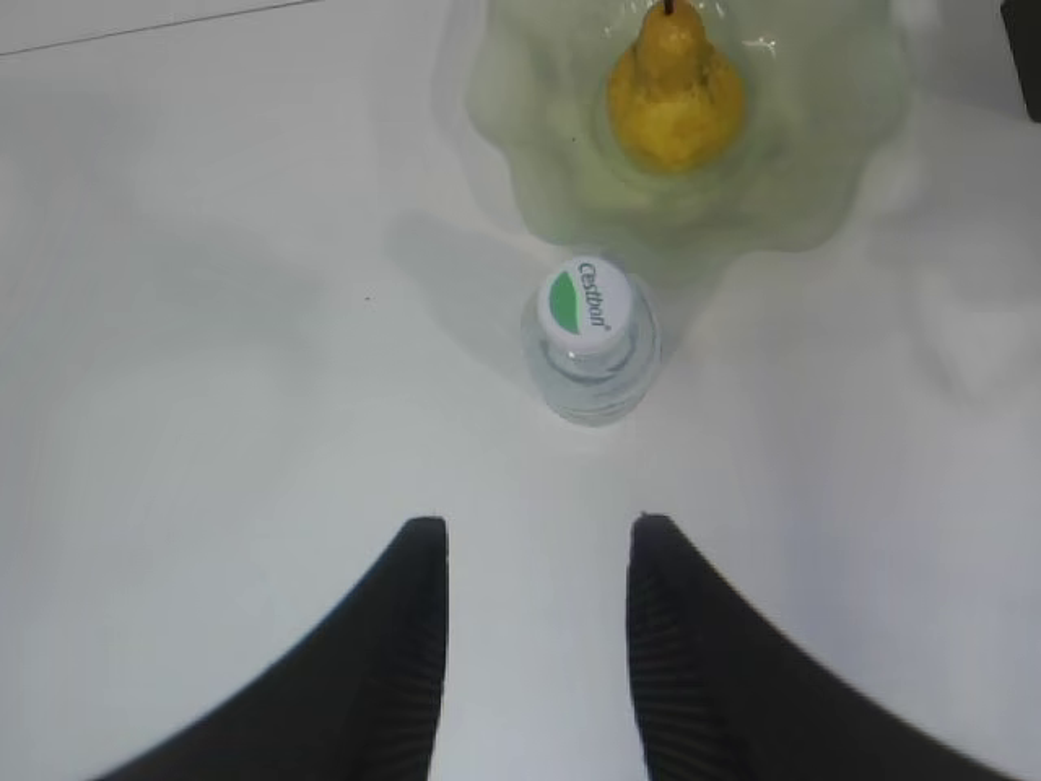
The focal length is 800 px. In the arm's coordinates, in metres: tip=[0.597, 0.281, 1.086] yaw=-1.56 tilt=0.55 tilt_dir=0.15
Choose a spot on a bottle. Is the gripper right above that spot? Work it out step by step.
Bottle: pixel (591, 334)
Spot straight below the gripper: (579, 527)
Offset right in the image ≈ 0.009 m
Offset up in the image ≈ 0.066 m
Image right, in the arm's axes = (cos(yaw), sin(yaw)) = (cos(-1.56), sin(-1.56)) = (0.011, -1.000)
Image up, in the arm's axes = (-sin(yaw), cos(yaw)) = (1.000, 0.011)
Move = offset right · image right + offset up · image up = 0.009 · (0.011, -1.000) + 0.066 · (1.000, 0.011) = (0.066, -0.008) m
Goal = tip + move = (0.597, 0.281) + (0.066, -0.008) = (0.663, 0.273) m
Length of the move = √(0.066² + (-0.008)²) = 0.066 m
Lined up (within 0.02 m)? 0.066 ≥ 0.02, so no
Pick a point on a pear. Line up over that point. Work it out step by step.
Pear: pixel (674, 88)
Spot straight below the gripper: (579, 527)
Offset right in the image ≈ 0.049 m
Offset up in the image ≈ 0.211 m
Image right, in the arm's axes = (cos(yaw), sin(yaw)) = (cos(-1.56), sin(-1.56)) = (0.011, -1.000)
Image up, in the arm's axes = (-sin(yaw), cos(yaw)) = (1.000, 0.011)
Move = offset right · image right + offset up · image up = 0.049 · (0.011, -1.000) + 0.211 · (1.000, 0.011) = (0.212, -0.047) m
Goal = tip + move = (0.597, 0.281) + (0.212, -0.047) = (0.809, 0.234) m
Length of the move = √(0.212² + (-0.047)²) = 0.217 m
Lined up already (within 0.02 m)? 0.217 ≥ 0.02, so no
